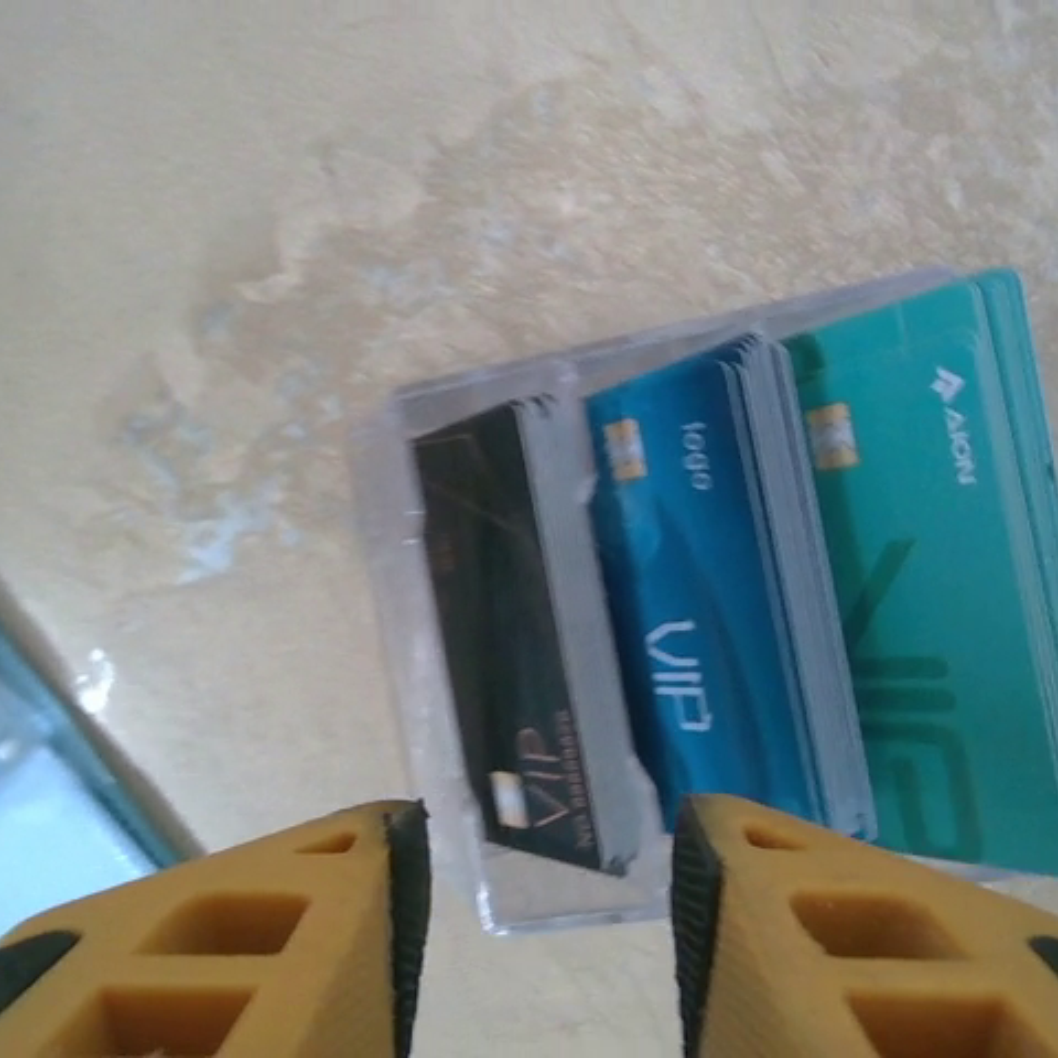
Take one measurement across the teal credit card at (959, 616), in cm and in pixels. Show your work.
Actual size ≈ 9.3 cm
Edge pixels: (900, 302), (1007, 867)
Size in pixels = √((1007 − 900)² + (867 − 302)²) = 575 px
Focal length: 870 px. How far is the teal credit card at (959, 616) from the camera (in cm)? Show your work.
Distance = focal length × actual size / size in pixels = 870 × 9.3 / 575 = 14.1 cm
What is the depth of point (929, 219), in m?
0.208
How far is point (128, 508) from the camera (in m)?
0.205
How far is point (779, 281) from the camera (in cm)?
20.7
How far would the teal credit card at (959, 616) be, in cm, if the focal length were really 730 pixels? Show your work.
Distance = focal length × actual size / size in pixels = 730 × 9.3 / 575 = 11.8 cm
